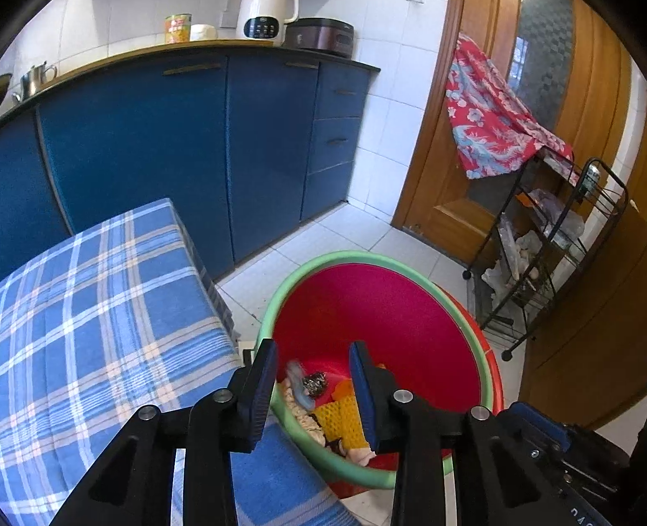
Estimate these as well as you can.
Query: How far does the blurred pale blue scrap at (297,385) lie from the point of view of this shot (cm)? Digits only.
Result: 37.1
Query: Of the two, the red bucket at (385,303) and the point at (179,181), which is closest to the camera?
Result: red bucket at (385,303)
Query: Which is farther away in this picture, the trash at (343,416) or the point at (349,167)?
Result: point at (349,167)
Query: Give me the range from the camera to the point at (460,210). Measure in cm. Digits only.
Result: 109.6
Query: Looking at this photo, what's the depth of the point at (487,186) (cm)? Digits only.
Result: 94.2
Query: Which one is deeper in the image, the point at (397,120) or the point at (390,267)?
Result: point at (397,120)
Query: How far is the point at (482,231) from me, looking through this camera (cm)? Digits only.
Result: 106.6
